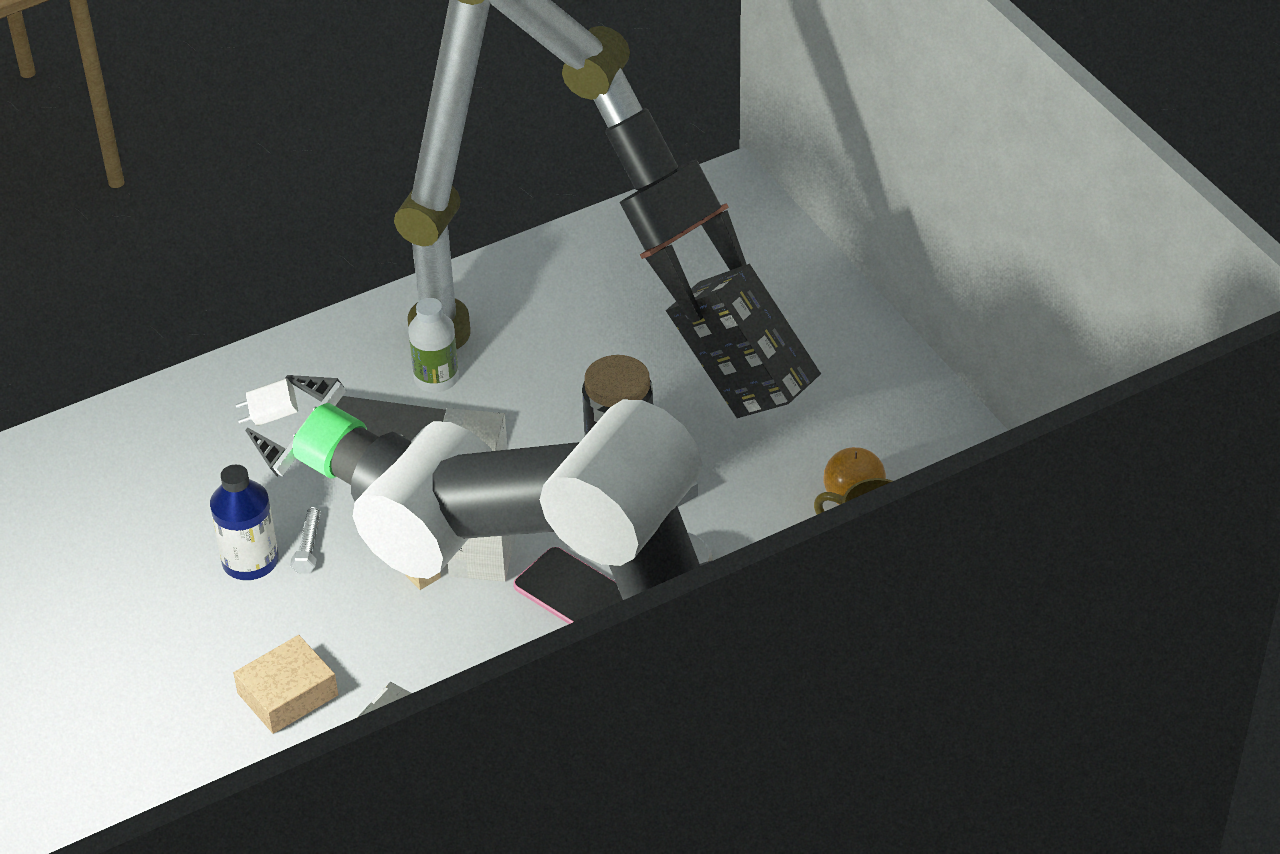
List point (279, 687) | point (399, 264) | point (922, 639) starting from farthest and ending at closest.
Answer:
1. point (399, 264)
2. point (279, 687)
3. point (922, 639)

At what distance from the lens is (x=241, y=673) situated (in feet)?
9.32

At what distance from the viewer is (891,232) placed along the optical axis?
3202 mm

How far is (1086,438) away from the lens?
7.838 feet

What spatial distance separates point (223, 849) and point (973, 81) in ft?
4.10

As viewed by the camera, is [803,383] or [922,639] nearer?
[922,639]

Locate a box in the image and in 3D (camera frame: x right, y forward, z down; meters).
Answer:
[745, 343], at (0.118, 2.979, -0.093)

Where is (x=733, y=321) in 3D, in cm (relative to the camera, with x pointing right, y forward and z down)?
(10.4, 297.0, -11.7)

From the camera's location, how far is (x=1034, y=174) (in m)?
2.85

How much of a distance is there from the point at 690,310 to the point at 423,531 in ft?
1.78

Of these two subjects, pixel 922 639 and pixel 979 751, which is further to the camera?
pixel 979 751

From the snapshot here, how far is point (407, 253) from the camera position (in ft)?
15.07

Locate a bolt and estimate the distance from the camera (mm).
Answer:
(307,542), 2996 mm

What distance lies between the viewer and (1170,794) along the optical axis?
2.93m

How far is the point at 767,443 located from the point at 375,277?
5.188ft

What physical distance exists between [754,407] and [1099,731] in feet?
1.84

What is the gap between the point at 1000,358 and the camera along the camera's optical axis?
3.07 metres

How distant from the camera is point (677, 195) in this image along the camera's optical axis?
2986 millimetres

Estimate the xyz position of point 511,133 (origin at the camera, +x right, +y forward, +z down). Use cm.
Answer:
(-23.2, 481.3, -52.9)
